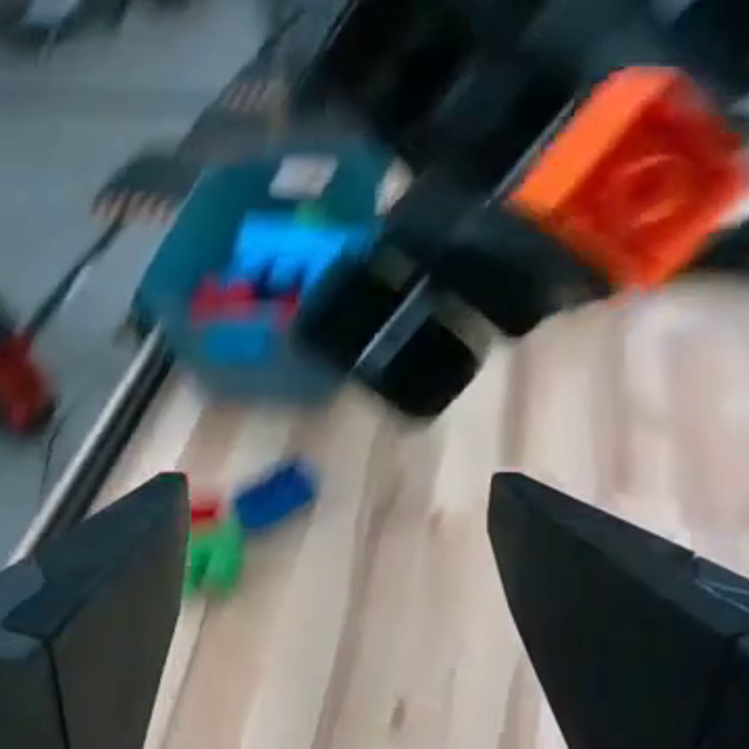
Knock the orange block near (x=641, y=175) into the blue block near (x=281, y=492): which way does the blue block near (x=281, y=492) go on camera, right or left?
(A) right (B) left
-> B
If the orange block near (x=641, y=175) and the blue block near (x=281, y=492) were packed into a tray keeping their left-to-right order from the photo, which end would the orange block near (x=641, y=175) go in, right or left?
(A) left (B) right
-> B
